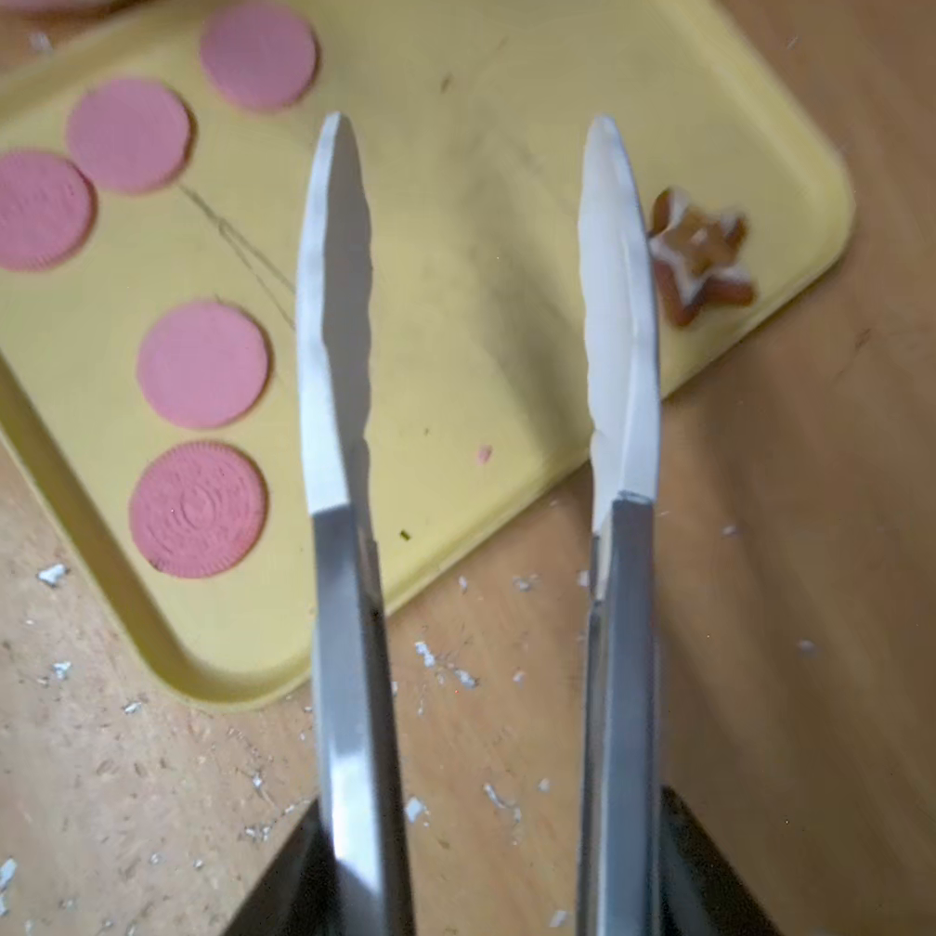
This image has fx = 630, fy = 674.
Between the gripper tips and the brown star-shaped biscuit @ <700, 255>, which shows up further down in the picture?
the gripper tips

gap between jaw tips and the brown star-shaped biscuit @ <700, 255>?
200mm

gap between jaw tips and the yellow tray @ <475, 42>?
265mm

